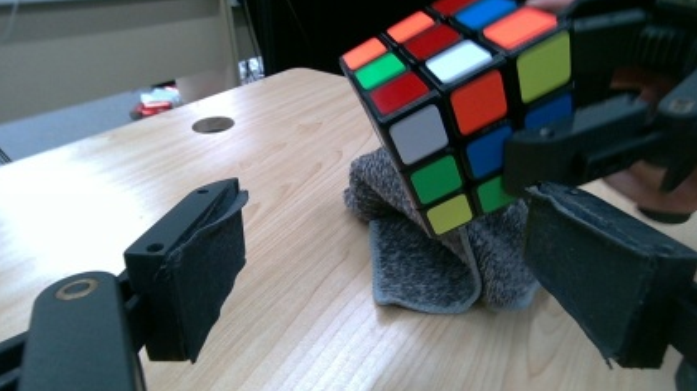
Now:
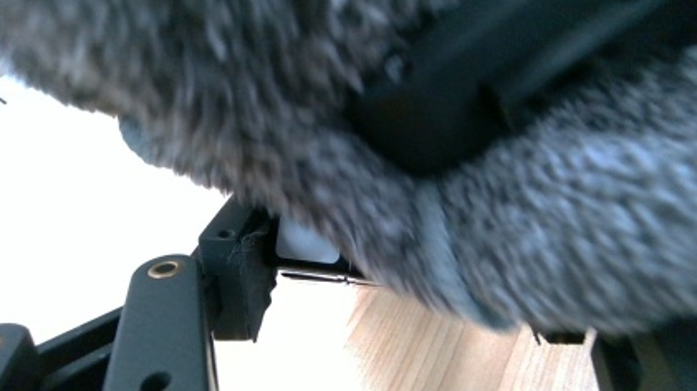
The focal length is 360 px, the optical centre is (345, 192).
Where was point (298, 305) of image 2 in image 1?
[338, 379]
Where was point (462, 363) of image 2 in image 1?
out of view
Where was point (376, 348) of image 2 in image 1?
out of view
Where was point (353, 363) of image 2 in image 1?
out of view
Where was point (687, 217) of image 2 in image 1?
out of view
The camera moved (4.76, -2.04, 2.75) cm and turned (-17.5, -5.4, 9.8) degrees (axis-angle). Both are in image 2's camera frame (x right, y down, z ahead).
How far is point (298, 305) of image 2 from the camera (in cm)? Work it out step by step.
Same point in image 1: (338, 379)
Lens distortion: small
Without the rotation = (338, 379) rotated by (17.5, 5.4, -9.8) degrees = (391, 252)
Parallax in x = 391 - 298 = 93 px
Pixels from centre = 391 - 345 = 46 px
Depth = (focal length * move right - pixels from centre * move ahead) / parallax = (360 * 4.76 - 46 * 2.75) / 93 = (1713.6 - 126.5) / 93 = 1587.1 / 93 = 17.1 cm
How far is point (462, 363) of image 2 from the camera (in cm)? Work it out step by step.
Same point in image 1: out of view, so can't triangulate
Depth: about 14.4 cm
